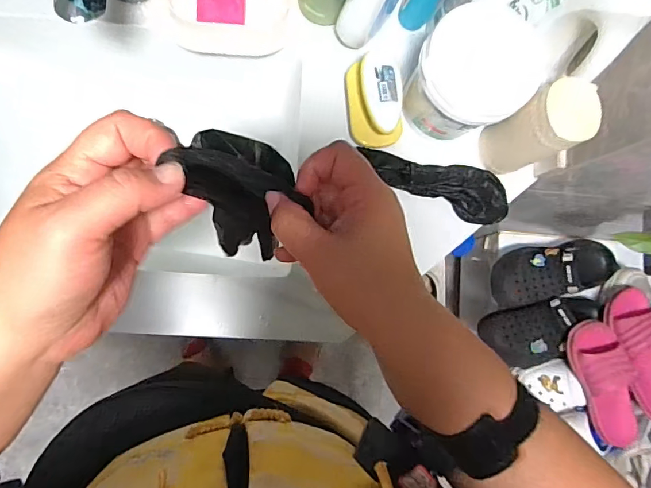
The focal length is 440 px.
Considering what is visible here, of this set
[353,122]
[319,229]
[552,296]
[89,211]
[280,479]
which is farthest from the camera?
[552,296]

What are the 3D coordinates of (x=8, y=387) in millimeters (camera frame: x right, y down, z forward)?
(-141, 64, 187)

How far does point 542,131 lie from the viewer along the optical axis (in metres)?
0.50

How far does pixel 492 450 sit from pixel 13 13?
0.71m

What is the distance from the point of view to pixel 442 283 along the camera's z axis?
44.39 inches

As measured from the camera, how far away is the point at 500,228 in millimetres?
1104

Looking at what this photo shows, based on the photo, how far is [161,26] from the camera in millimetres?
585

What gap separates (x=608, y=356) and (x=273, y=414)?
2.454ft

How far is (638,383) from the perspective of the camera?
0.89m

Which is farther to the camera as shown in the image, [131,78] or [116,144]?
[131,78]

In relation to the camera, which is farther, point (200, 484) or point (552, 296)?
point (552, 296)

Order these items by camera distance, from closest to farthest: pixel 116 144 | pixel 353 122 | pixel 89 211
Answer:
pixel 89 211 < pixel 116 144 < pixel 353 122

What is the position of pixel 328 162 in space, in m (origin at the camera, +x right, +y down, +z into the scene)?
(0.001, -0.049, 0.266)

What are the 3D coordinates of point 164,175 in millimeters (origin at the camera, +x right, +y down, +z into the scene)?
(-73, -31, 194)

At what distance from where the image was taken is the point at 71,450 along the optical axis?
0.38 metres

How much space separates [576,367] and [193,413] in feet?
2.51

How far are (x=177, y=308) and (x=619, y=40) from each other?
559 millimetres

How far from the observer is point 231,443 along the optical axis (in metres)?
0.32

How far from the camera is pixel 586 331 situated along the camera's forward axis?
2.885 feet

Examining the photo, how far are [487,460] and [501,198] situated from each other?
0.41 meters

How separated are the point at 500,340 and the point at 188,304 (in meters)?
0.65

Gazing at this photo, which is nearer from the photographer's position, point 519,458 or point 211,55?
point 519,458

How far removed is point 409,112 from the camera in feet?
1.95
